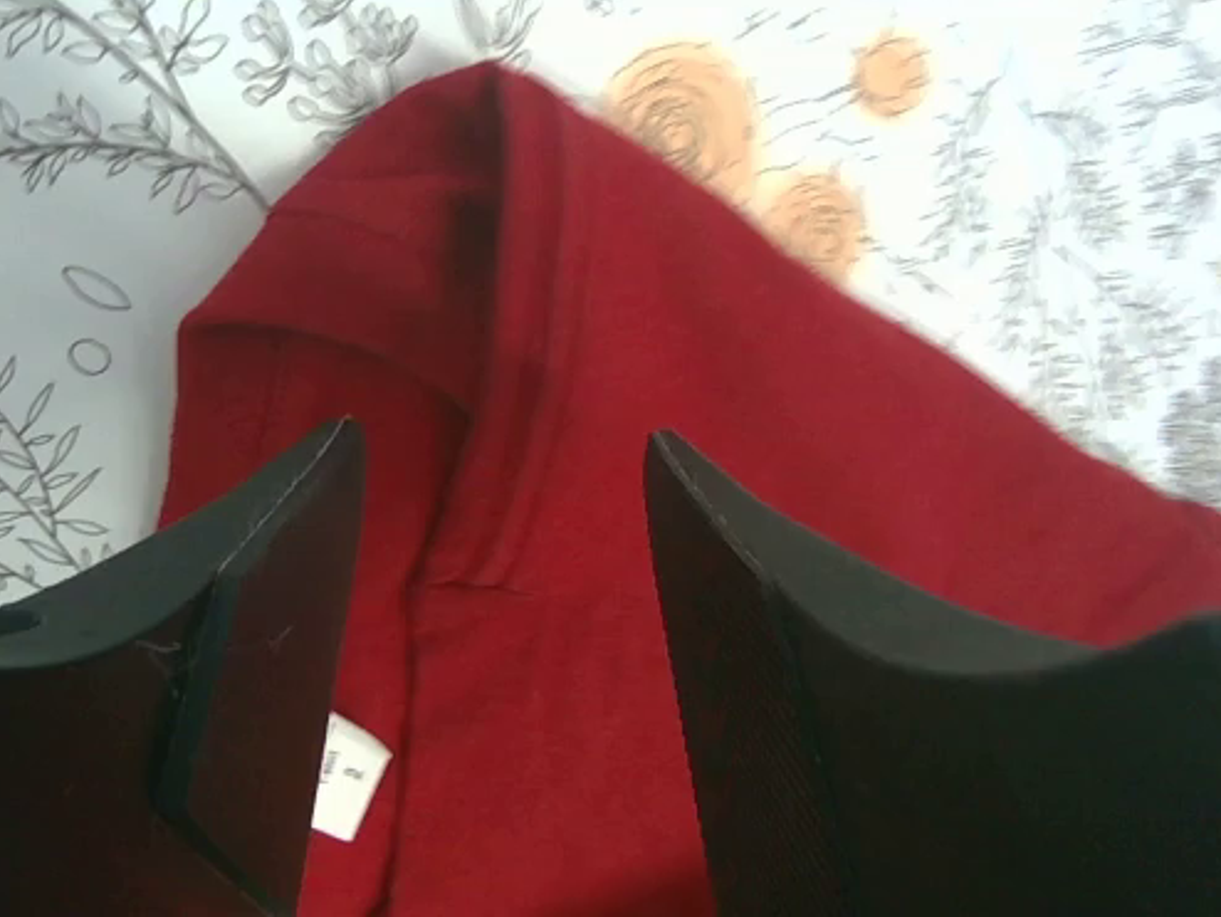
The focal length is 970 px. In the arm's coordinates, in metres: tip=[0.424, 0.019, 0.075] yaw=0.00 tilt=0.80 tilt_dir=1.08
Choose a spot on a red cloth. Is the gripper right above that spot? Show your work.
Red cloth: pixel (493, 285)
Where the gripper would land: (380, 372)
Gap right in the image ~ 0.019 m
Gap up in the image ~ 0.019 m
Image right, in the arm's axes = (cos(yaw), sin(yaw)) = (cos(0.00), sin(0.00)) = (1.000, 0.000)
Image up, in the arm's axes = (-sin(yaw), cos(yaw)) = (0.000, 1.000)
Move = gap right * image right + gap up * image up = 0.019 * (1.000, 0.000) + 0.019 * (0.000, 1.000) = (0.019, 0.019) m
Target = tip + move = (0.424, 0.019) + (0.019, 0.019) = (0.443, 0.038) m
Length of the move = sqrt(0.019**2 + 0.019**2) = 0.027 m
Lined up (within 0.02 m)? 0.027 >= 0.02, so no
